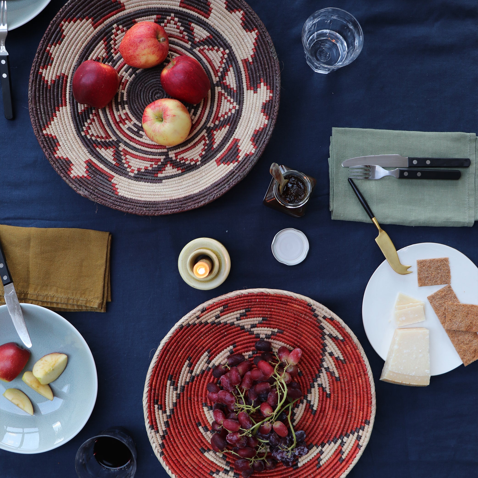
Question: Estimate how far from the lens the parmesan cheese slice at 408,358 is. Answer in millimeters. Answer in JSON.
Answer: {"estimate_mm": 856}

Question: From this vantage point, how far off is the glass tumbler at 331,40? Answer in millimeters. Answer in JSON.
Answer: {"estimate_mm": 889}

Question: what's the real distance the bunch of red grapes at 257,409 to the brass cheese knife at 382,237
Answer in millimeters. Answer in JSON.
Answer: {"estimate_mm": 333}

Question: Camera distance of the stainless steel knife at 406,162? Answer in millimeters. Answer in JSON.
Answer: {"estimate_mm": 865}

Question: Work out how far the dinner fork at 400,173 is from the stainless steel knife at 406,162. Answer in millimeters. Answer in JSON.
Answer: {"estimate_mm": 21}

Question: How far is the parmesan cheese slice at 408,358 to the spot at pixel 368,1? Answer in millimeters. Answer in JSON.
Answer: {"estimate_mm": 582}

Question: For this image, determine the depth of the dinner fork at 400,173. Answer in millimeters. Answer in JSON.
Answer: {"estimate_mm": 865}

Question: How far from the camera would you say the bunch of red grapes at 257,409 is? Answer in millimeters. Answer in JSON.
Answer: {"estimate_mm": 825}

